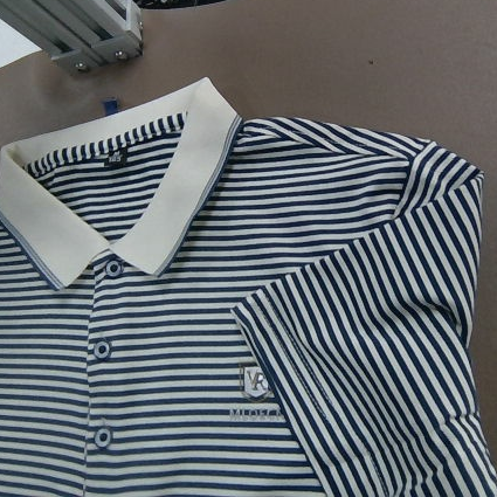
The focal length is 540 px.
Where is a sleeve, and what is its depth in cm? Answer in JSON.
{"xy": [357, 338], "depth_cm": 27.8}
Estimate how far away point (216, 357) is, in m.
0.308
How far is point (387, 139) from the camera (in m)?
0.309
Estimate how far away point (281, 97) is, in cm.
34.7
